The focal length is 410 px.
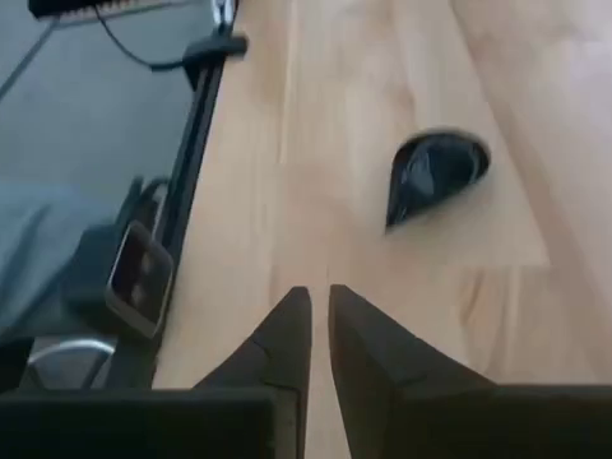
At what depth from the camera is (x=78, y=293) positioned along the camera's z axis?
17.2 centimetres

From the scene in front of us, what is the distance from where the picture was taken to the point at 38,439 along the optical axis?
0.03m

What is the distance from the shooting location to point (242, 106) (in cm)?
32.1

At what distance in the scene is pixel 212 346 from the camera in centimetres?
20.5

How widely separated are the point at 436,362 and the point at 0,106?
2.48 m

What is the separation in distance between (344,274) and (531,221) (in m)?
0.10

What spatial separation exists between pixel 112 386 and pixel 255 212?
122 millimetres

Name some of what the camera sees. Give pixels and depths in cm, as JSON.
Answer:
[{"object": "teardrop plate", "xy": [437, 172], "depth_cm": 23.8}]

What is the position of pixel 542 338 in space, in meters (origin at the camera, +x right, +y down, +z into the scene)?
(0.102, 0.047, 0.183)

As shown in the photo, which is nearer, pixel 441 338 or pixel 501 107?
pixel 441 338

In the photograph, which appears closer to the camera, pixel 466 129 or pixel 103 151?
pixel 466 129

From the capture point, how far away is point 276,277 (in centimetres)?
22.3

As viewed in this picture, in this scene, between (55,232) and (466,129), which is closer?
(466,129)

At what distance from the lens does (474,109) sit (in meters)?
0.28

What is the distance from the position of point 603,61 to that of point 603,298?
0.18m

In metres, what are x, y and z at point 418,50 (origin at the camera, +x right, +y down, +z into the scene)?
(0.086, -0.138, 0.324)

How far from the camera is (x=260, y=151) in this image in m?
0.29

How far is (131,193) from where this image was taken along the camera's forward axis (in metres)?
0.22
